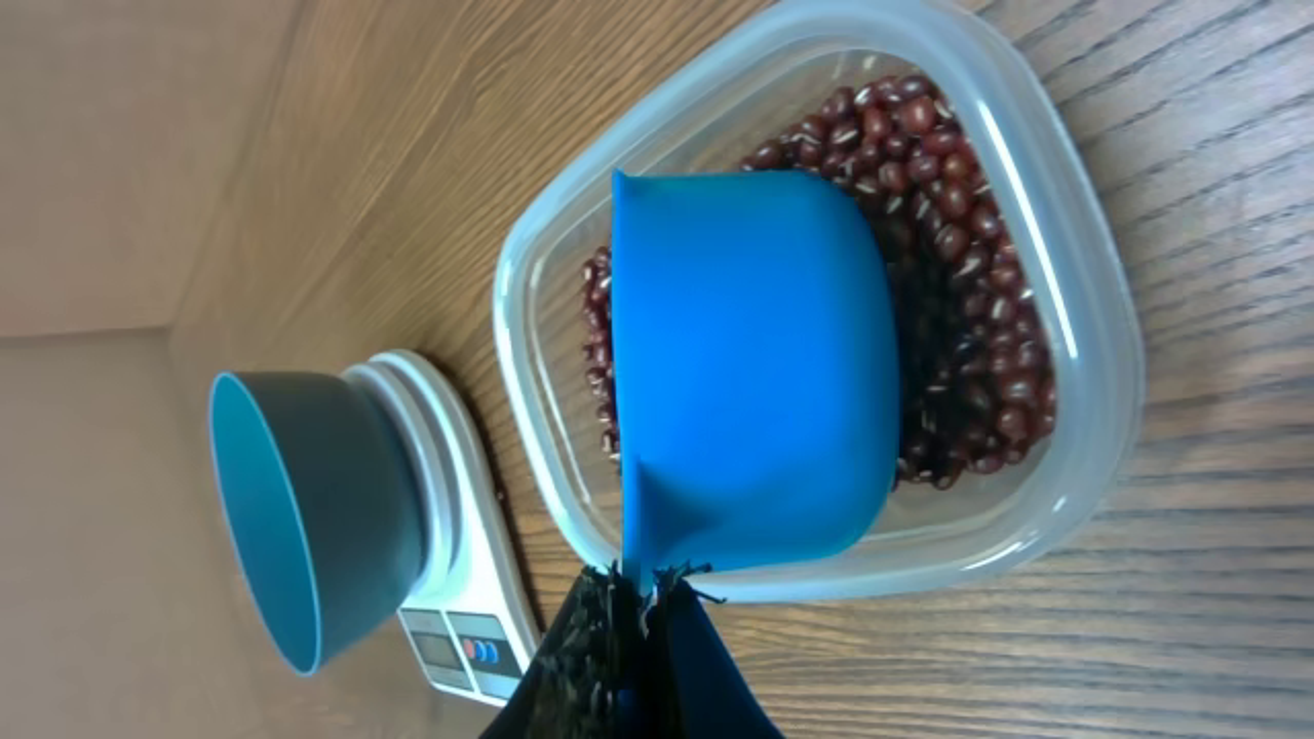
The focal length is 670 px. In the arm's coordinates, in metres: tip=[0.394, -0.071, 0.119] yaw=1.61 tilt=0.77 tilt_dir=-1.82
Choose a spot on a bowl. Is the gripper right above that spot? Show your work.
Bowl: at (955, 534)
Spot straight below the gripper: (897, 459)
Offset right in the image: about 0.022 m
Offset up in the image: about -0.003 m
Image right, in the arm's axes = (cos(yaw), sin(yaw)) = (cos(1.61), sin(1.61)) = (-0.039, 0.999)
Image up, in the arm's axes = (-sin(yaw), cos(yaw)) = (-0.999, -0.039)
Move = offset right * image right + offset up * image up = 0.022 * (-0.039, 0.999) + (-0.003) * (-0.999, -0.039) = (0.002, 0.022) m
Goal = tip + move = (0.394, -0.071) + (0.002, 0.022) = (0.396, -0.049) m
Distance to move = sqrt(0.002^2 + 0.022^2) = 0.022 m
Lined up (within 0.02 m)? 0.022 >= 0.02, so no
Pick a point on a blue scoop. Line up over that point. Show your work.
Blue scoop: at (754, 349)
Spot straight below the gripper: (897, 459)
Offset right in the image: about -0.006 m
Offset up in the image: about 0.032 m
Image right, in the arm's axes = (cos(yaw), sin(yaw)) = (cos(1.61), sin(1.61)) = (-0.039, 0.999)
Image up, in the arm's axes = (-sin(yaw), cos(yaw)) = (-0.999, -0.039)
Move = offset right * image right + offset up * image up = -0.006 * (-0.039, 0.999) + 0.032 * (-0.999, -0.039) = (-0.032, -0.007) m
Goal = tip + move = (0.394, -0.071) + (-0.032, -0.007) = (0.362, -0.078) m
Distance to move = sqrt((-0.032)^2 + (-0.007)^2) = 0.033 m
Lined up before moving (within 0.02 m)? 0.033 >= 0.02, so no
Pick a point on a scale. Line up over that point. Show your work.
Scale: at (467, 616)
Spot straight below the gripper: (897, 459)
Offset right in the image: about -0.252 m
Offset up in the image: about -0.172 m
Image right, in the arm's axes = (cos(yaw), sin(yaw)) = (cos(1.61), sin(1.61)) = (-0.039, 0.999)
Image up, in the arm's axes = (-sin(yaw), cos(yaw)) = (-0.999, -0.039)
Move = offset right * image right + offset up * image up = -0.252 * (-0.039, 0.999) + (-0.172) * (-0.999, -0.039) = (0.182, -0.245) m
Goal = tip + move = (0.394, -0.071) + (0.182, -0.245) = (0.576, -0.316) m
Distance to move = sqrt(0.182^2 + (-0.245)^2) = 0.305 m
Lined up before moving (within 0.02 m)? 0.305 >= 0.02, so no
